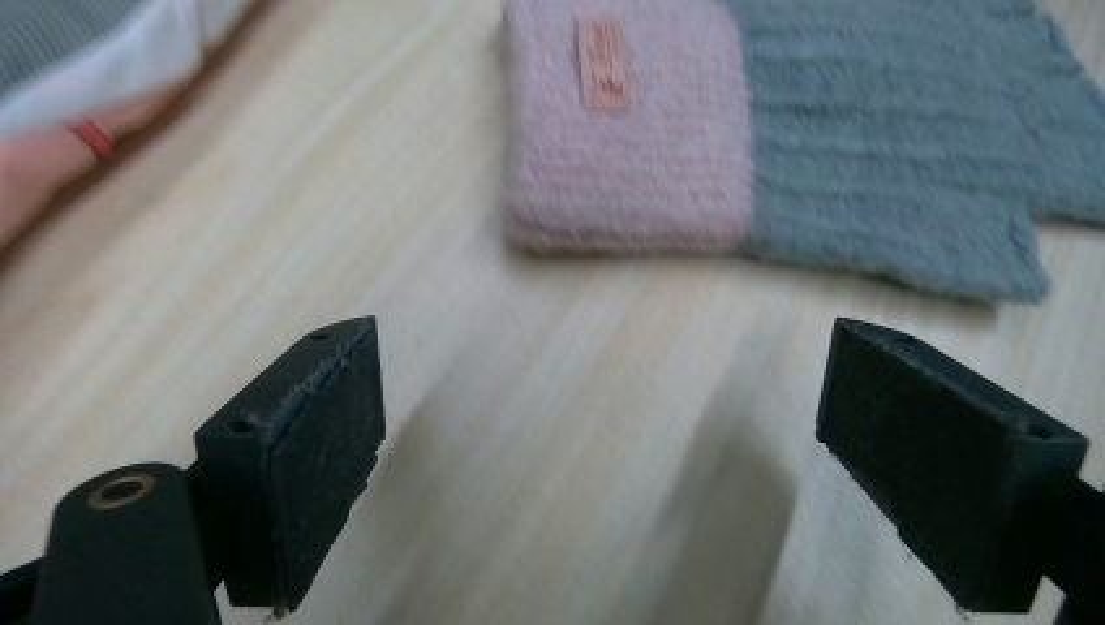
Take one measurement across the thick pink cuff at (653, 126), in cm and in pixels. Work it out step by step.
Actual size ≈ 5.5 cm
Edges: (512, 126), (749, 126)
Apparent size = 749 − 512 = 237 px
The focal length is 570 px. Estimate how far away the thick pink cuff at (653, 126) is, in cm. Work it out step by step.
Distance from the camera = focal length × actual size ÷ apparent size = 570 × 5.5 ÷ 237 = 13.2 cm
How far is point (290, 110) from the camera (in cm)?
14.5
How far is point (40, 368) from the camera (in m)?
0.11
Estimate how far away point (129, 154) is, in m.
0.14
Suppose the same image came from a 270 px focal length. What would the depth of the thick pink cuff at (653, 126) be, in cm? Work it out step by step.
Distance from the camera = focal length × actual size ÷ apparent size = 270 × 5.5 ÷ 237 = 6.3 cm
